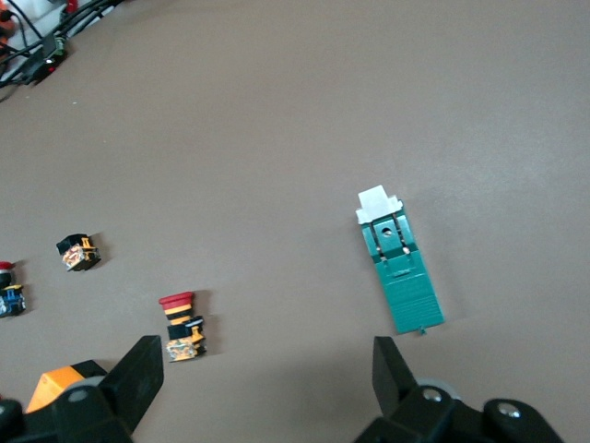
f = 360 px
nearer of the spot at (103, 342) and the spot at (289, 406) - The spot at (289, 406)
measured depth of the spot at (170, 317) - 40.2 centimeters
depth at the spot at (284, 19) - 42.1 centimeters
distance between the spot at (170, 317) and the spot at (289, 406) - 16.3 centimeters
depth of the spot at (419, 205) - 35.2 centimeters
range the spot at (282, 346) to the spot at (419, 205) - 20.7 centimeters
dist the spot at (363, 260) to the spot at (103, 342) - 35.9 centimeters
